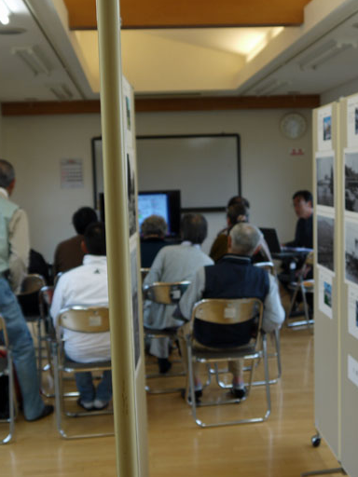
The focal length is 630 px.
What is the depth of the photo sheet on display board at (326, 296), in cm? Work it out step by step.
Edge pixels: (326, 269), (325, 314)
Physical size ≈ 22.4 cm
Size in pixels = √((326 − 325)² + (314 − 269)²) = 45 px
Distance from the camera = focal length × physical size ÷ size in pixels = 630 × 22.4 ÷ 45 = 313.6 cm
